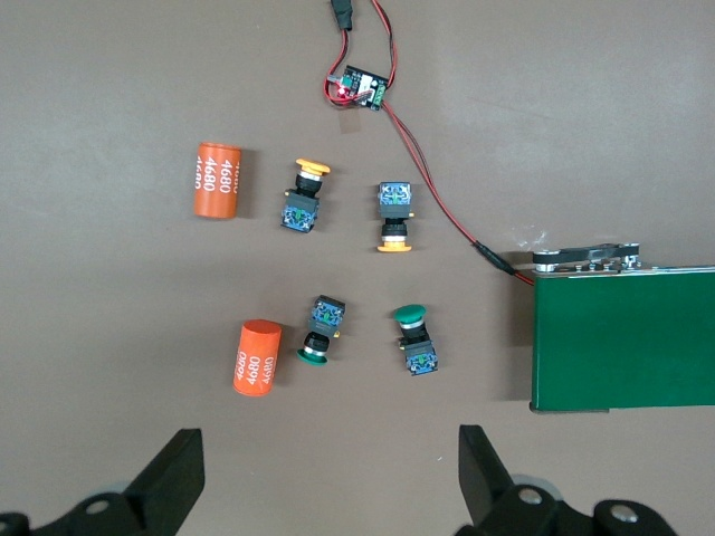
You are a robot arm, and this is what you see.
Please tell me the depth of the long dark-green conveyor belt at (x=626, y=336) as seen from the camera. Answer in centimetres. Maybe 44.9 cm.
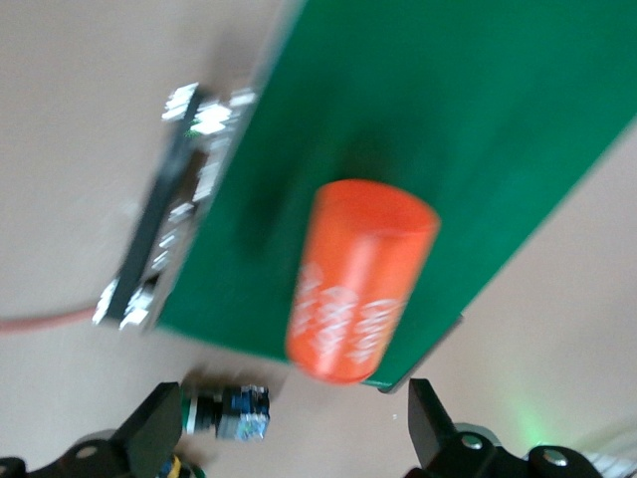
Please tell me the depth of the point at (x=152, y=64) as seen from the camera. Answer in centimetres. Maybe 19.2 cm.
